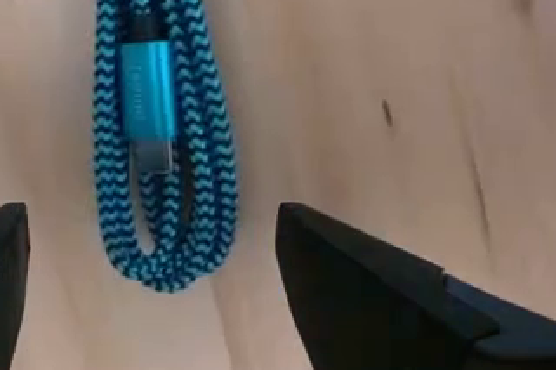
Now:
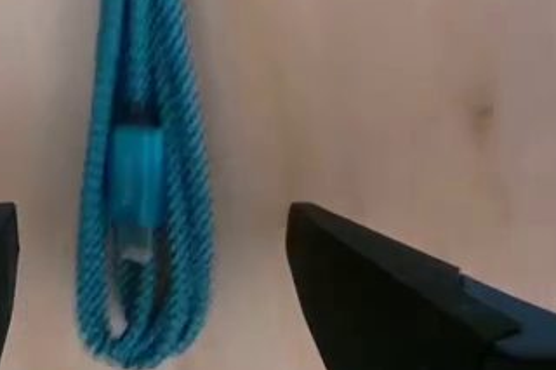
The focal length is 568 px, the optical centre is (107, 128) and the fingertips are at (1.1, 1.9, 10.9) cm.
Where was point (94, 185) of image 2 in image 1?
[106, 110]
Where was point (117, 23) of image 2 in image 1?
out of view
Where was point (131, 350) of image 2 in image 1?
[161, 269]
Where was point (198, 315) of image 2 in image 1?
[226, 233]
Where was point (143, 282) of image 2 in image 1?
[169, 198]
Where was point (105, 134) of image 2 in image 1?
[111, 53]
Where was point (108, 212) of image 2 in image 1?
[124, 133]
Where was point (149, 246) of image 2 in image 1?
[170, 158]
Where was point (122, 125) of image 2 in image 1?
[127, 42]
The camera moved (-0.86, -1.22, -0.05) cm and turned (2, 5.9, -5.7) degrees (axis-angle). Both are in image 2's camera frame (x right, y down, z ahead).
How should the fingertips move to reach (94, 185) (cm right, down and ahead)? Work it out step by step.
Match in image 1: (106, 110)
Lens distortion: small
Corrected for the turn = (106, 110) rotated by (-2, -5.9, 5.7) degrees = (48, 127)
Shift in y = 127 - 185 = -58 px
Pixels from centre = 127 - 128 = -1 px
Depth = (focal length * move down - pixels from centre * move ahead) / shift = (568 * (-1.22) - (-1) * (-0.05)) / (-58) = (-692.96 - 0.05) / (-58) = -693.01 / (-58) = 11.9 cm
Right of the camera = (x - centre x) * depth / focal length = (94 - 107) * 11.9 / 568 = -0.3 cm
Down from the camera = (y - centre y) * depth / focal length = (185 - 128) * 11.9 / 568 = 1.2 cm
From the fingertips = (right, down, depth) - fingertips = (-0.3, 1.2, 11.9) - (1.1, 1.9, 10.9) = (-1.4, -0.7, 1.0) cm
Between the fingers? maybe
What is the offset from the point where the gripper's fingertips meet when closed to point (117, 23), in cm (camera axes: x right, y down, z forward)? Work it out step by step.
Match in image 1: out of view, so can't triangulate
Depth by eye: about 10.7 cm
Right of the camera = (x - centre x) * depth / focal length = (117 - 107) * 10.7 / 568 = 0.2 cm
Down from the camera = (y - centre y) * depth / focal length = (23 - 128) * 10.7 / 568 = -2.0 cm
From the fingertips = (right, down, depth) - fingertips = (0.2, -2.0, 10.7) - (1.1, 1.9, 10.9) = (-0.9, -3.9, -0.2) cm
Between the fingers? no
